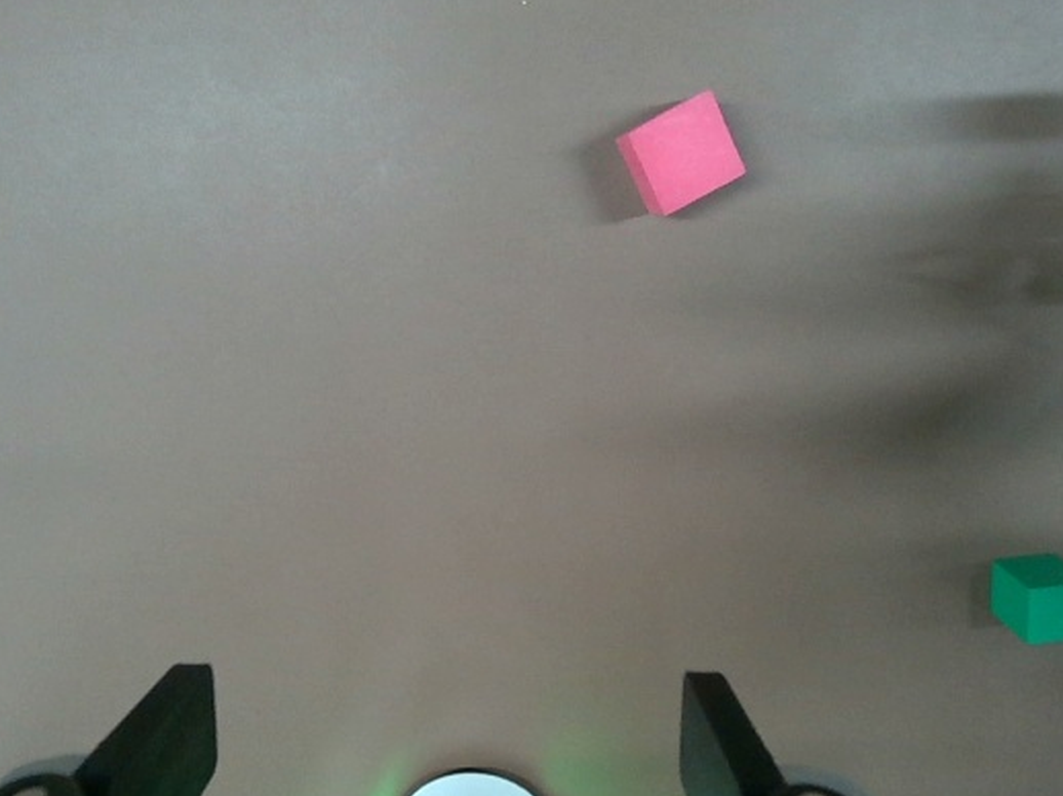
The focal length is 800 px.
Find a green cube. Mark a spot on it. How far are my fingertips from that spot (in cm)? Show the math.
Where the fingertips would meet: at (449, 715), depth ≈ 16.4 cm
Green cube: at (1041, 598), depth ≈ 60.5 cm
Ahead = object depth - fingertip depth = 60.5 - 16.4 = 44.1 cm
Right of the fingertips ≈ 42.7 cm
Down from the fingertips ≈ 7.8 cm
Total distance = sqrt(ahead^2 + right^2 + down^2) = sqrt(44.1^2 + 42.7^2 + 7.8^2) = 61.9 cm
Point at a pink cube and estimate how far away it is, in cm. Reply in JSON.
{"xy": [680, 150], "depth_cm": 51.5}
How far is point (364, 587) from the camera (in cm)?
67.2
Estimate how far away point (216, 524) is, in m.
0.659
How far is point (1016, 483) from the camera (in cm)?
63.3
